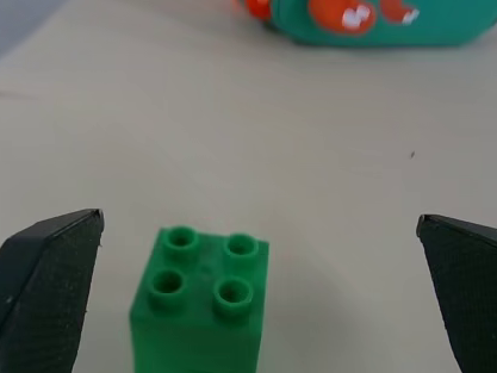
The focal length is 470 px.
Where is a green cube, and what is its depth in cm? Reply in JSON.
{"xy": [200, 321], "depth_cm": 10.9}
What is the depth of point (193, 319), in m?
0.109
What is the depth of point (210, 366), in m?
0.115
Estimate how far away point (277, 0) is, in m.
0.349
